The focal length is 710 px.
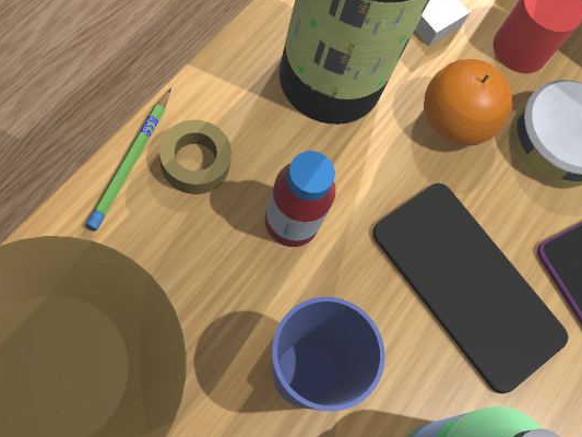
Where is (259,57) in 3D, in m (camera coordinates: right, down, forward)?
(-0.026, -0.134, 0.595)

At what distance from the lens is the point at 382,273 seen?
54.3 centimetres

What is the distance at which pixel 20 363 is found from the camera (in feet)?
1.565

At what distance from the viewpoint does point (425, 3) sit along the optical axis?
465 mm

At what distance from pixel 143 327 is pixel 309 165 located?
0.527 feet

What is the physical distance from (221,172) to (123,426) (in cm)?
19.3

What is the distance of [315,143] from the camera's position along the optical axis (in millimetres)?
574

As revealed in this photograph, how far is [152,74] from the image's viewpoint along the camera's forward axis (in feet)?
4.546

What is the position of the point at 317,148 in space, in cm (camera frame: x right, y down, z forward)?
(2.1, -5.6, 57.3)

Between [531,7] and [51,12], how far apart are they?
3.554ft

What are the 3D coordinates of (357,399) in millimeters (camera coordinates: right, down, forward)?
(40, 108, 422)

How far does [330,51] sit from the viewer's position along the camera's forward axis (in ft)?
1.628

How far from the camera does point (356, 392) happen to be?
0.440 metres

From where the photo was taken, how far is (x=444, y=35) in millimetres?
627

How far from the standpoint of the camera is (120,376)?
484 millimetres

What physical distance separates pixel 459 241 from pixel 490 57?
0.182 meters
